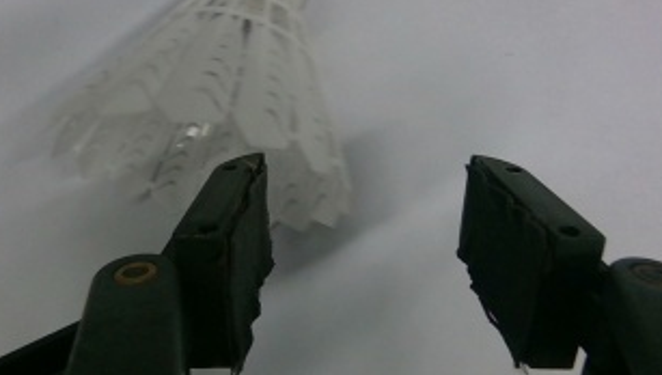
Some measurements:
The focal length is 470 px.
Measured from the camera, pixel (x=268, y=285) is 0.131 meters away.
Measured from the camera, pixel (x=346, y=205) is 0.133 meters away.
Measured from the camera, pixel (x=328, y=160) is 0.113 meters away.
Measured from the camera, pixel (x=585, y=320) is 0.072 meters away.
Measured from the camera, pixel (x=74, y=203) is 0.123 meters away.
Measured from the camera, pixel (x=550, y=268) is 0.071 meters away.
